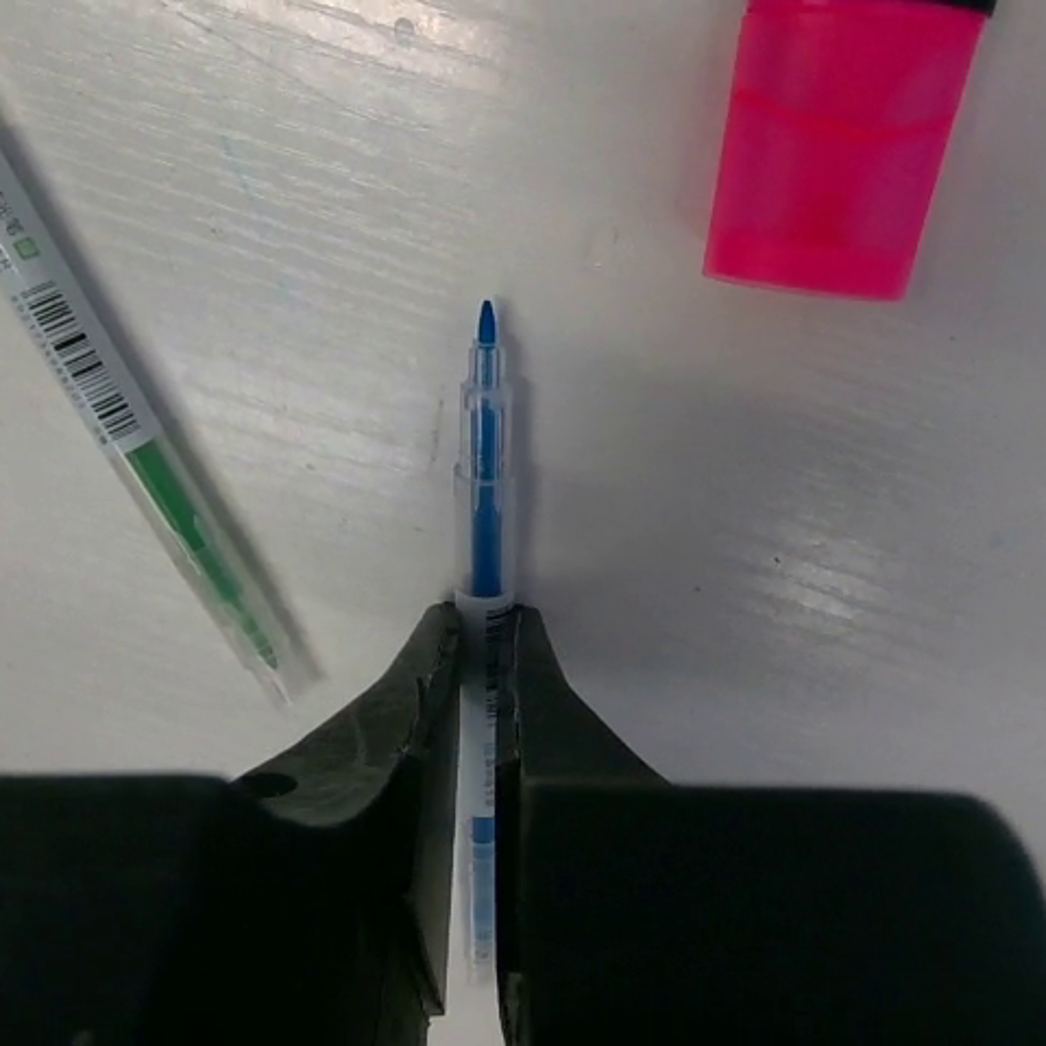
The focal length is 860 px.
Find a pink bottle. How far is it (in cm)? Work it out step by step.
Location: (850, 86)
Opposite edges: (729, 119), (942, 153)
Span in the image = sqrt((942 - 729)**2 + (153 - 119)**2) = 216 px
Real span ~ 2.5 cm
Depth = focal length * real span / span in the image = 860 * 2.5 / 216 = 10.0 cm
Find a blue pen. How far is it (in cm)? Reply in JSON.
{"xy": [487, 393], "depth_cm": 12.8}
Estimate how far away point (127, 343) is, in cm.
13.1
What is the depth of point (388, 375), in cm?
13.1
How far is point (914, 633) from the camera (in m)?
0.144
